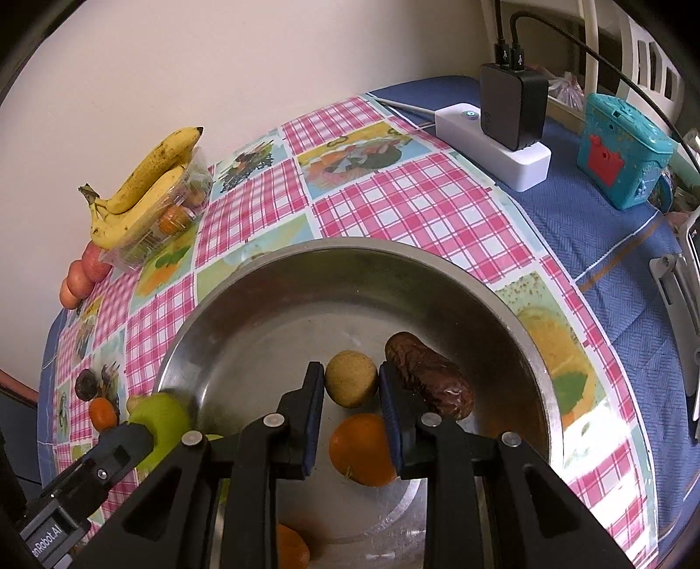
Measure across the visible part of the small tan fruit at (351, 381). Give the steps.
Actual size ≈ 2.6 cm
Endpoints: (351, 349), (351, 408)
Size in pixels = 408 - 349 = 59 px
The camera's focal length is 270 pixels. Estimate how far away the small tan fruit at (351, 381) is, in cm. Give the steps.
Depth = focal length × actual size / size in pixels = 270 × 2.6 / 59 = 11.9 cm
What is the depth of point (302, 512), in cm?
11.4
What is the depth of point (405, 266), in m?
0.134
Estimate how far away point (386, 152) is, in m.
0.217
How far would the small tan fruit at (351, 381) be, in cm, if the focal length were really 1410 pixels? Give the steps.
Depth = focal length × actual size / size in pixels = 1410 × 2.6 / 59 = 62.1 cm
